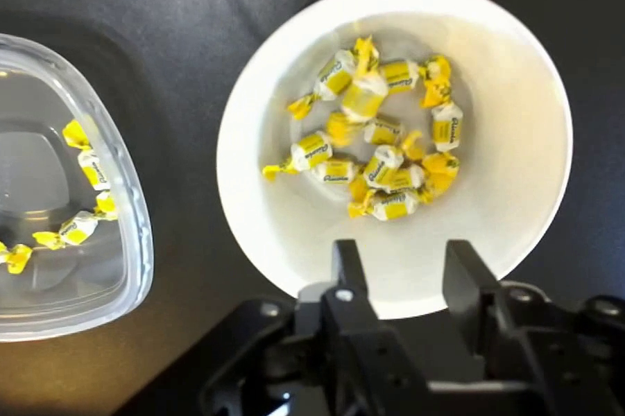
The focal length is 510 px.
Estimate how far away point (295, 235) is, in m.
0.28
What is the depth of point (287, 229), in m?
0.28
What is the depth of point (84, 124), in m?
0.28
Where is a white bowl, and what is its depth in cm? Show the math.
Pixel: (423, 17)
Opposite edges: (227, 104), (564, 189)
Size in pixels = sqrt((564 - 227)**2 + (189 - 104)**2) = 348 px
Real size ~ 15.6 cm
Distance from the camera = focal length * real size / size in pixels = 510 * 15.6 / 348 = 22.9 cm
